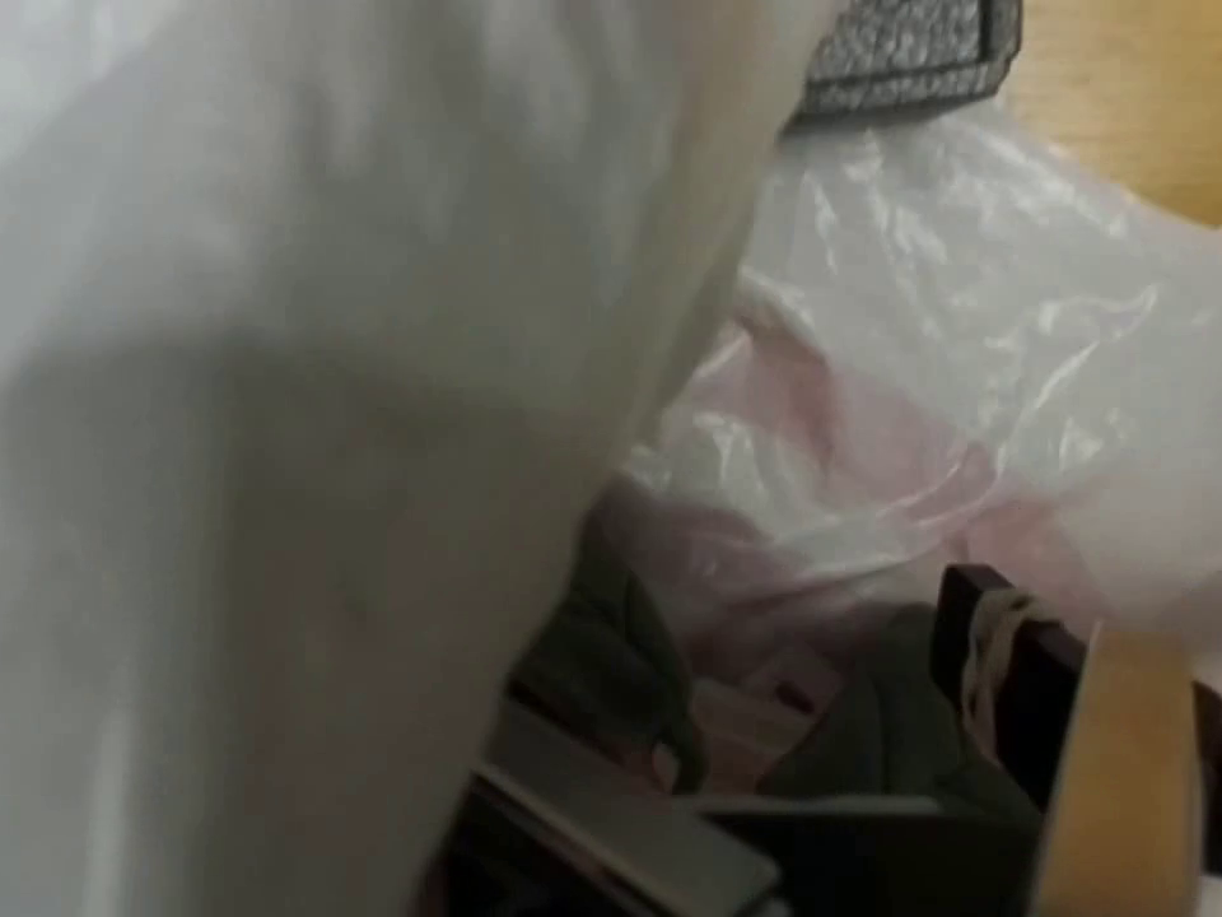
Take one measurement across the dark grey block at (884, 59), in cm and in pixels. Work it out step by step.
Actual span: about 3.5 cm
Edge pixels: (815, 59), (1012, 59)
Apparent span = 1012 - 815 = 197 px
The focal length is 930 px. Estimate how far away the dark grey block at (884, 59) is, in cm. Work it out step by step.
Distance from the camera = focal length * actual span / apparent span = 930 * 3.5 / 197 = 16.5 cm
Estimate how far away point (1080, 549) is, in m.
0.199
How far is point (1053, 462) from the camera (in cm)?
19.9
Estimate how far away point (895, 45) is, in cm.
17.1
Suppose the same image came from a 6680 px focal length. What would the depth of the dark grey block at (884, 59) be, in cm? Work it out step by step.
Distance from the camera = focal length * actual span / apparent span = 6680 * 3.5 / 197 = 118.7 cm
